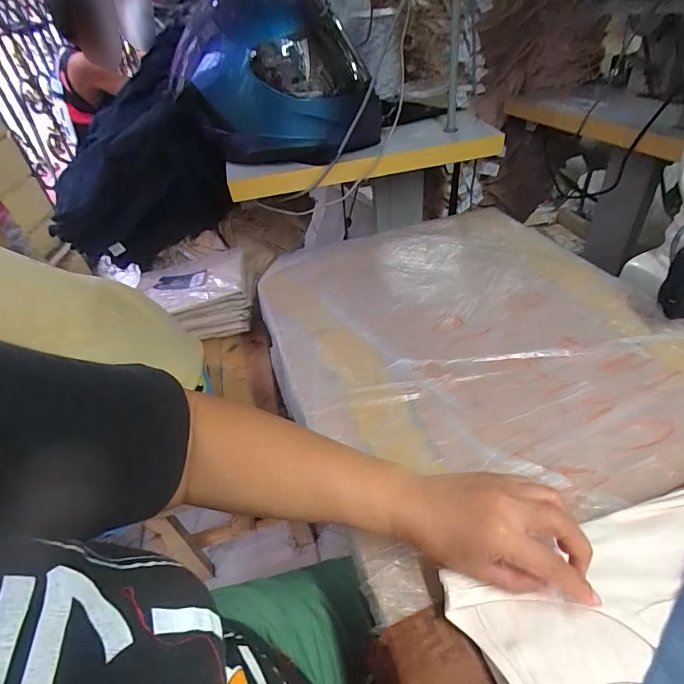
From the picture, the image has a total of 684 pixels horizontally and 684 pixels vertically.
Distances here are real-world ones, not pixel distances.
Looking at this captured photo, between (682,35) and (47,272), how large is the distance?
1232 mm

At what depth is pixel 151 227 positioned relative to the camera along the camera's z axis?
105.2 centimetres

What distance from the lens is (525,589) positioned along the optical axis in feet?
0.91

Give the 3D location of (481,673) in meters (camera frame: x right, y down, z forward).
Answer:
(0.096, 0.227, 0.263)

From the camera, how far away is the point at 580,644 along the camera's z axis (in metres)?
0.25

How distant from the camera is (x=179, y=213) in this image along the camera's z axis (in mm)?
1028

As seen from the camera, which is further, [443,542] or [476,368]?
[476,368]

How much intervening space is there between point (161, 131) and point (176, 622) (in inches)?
36.39

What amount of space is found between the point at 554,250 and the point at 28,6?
105.72 inches

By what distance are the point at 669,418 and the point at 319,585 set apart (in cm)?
42.5

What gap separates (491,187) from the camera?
130.9cm

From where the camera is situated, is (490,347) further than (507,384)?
Yes

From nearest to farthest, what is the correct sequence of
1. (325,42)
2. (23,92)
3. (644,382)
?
(644,382) → (325,42) → (23,92)

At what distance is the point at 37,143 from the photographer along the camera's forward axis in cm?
216.7

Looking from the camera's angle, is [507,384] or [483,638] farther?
[507,384]

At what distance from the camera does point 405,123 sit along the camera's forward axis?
905 mm

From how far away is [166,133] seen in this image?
0.88 meters

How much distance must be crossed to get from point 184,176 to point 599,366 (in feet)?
2.94

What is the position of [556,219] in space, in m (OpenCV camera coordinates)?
(1.029, -0.579, 1.944)

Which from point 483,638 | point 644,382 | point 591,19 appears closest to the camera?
point 483,638

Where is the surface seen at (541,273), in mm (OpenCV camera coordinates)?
(301, -101, 609)

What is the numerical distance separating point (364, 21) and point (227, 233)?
1.805ft

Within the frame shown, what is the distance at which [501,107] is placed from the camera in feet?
3.81
